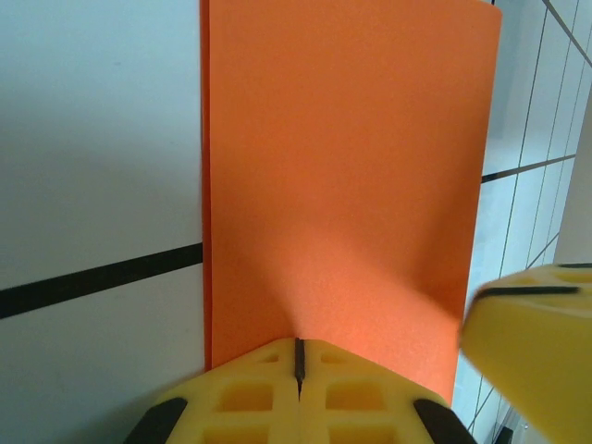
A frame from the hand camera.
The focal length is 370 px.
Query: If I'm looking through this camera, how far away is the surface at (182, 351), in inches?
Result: 2.8
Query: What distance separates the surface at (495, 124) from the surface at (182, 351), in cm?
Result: 18.6
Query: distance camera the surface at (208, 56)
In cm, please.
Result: 6.2
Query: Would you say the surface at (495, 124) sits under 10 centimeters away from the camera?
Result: no
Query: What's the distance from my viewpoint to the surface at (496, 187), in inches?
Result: 8.3
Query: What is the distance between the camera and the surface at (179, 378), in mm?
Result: 71
